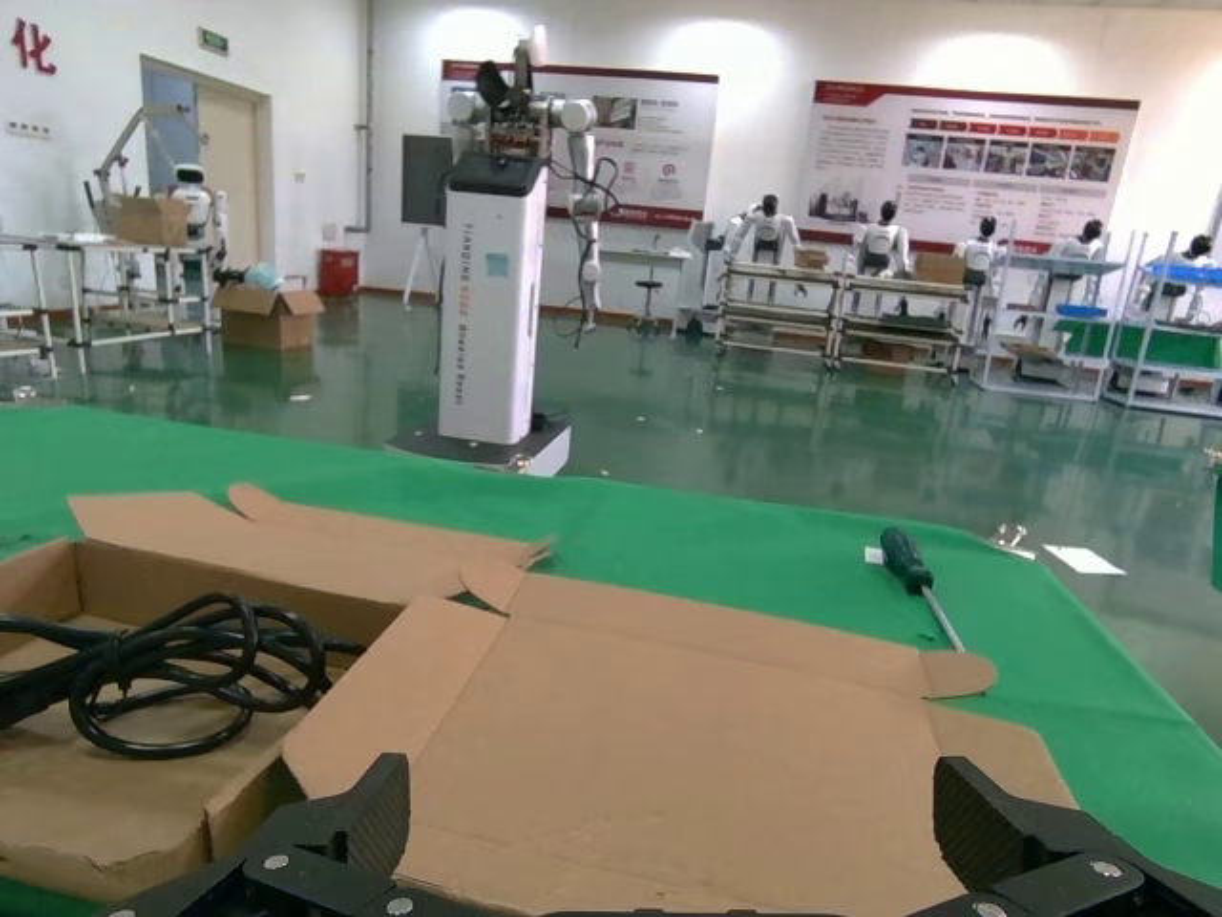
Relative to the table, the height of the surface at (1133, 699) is 0.000 m.
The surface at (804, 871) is 0.048 m above the table.
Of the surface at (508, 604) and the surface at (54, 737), the surface at (508, 604) is higher.
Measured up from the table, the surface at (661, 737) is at 0.049 m.
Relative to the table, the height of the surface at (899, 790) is 0.049 m.
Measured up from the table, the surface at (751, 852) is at 0.047 m.
